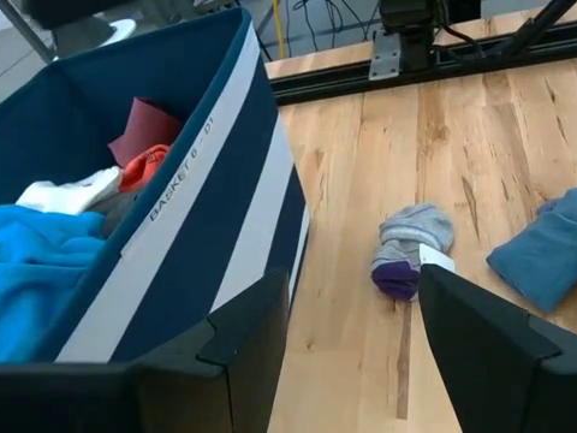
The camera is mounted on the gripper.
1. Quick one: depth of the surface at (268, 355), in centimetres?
About 8.2 cm from the camera.
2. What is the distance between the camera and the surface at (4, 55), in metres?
That's 3.425 m.
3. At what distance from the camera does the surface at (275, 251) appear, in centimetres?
Maybe 39.8 cm.
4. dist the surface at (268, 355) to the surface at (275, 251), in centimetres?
About 31.6 cm.
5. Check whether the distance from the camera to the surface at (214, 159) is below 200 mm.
no
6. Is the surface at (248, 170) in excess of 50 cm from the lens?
no
